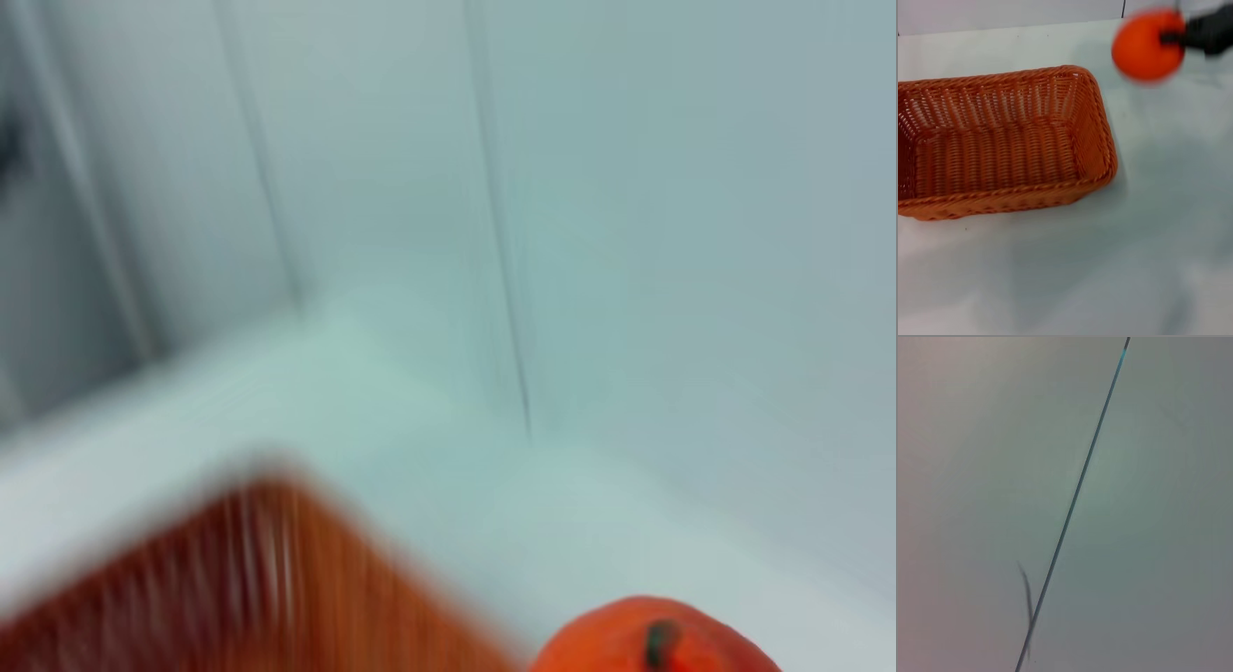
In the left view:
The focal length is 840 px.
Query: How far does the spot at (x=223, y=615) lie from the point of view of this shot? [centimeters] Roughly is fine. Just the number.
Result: 47
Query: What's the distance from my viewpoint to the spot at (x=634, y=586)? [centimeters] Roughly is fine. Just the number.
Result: 46
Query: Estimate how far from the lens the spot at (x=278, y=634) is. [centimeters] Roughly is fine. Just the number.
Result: 48
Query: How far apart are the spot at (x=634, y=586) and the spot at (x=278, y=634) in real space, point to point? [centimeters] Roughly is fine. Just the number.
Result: 20
